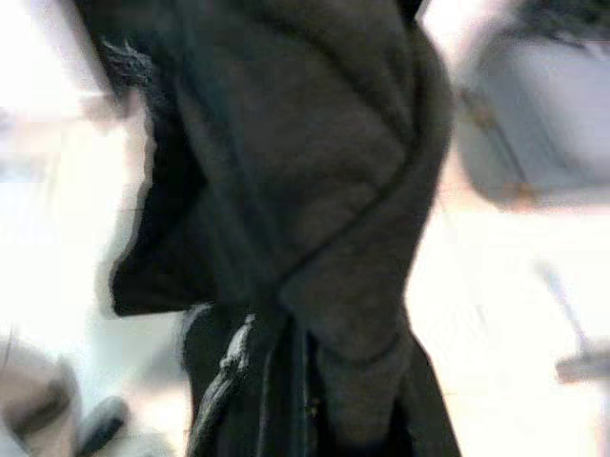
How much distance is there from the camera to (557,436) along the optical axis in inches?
32.27

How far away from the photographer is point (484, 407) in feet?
2.748

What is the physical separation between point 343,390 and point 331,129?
43mm

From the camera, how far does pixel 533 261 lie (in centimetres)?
101.0

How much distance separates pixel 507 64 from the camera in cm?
97.0

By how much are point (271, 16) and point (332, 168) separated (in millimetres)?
28

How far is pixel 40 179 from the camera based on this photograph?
1.063 m

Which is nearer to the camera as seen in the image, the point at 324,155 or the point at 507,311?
the point at 324,155

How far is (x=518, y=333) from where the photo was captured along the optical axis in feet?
3.020

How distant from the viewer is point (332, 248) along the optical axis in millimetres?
62

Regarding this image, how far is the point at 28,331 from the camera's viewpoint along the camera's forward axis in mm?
882

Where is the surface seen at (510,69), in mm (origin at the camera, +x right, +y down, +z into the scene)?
(513, -385, 964)

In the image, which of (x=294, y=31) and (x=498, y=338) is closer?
(x=294, y=31)

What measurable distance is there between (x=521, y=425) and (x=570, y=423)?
10.7 centimetres

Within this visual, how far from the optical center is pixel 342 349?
6.1cm

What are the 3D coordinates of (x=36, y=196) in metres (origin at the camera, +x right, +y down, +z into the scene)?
(-0.725, -0.071, 1.040)

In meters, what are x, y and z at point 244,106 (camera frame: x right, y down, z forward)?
(-0.011, -0.020, 0.068)

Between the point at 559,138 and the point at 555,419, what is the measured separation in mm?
612

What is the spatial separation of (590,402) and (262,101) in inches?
43.14

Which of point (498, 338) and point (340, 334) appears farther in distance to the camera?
point (498, 338)

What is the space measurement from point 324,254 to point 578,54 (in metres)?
1.107
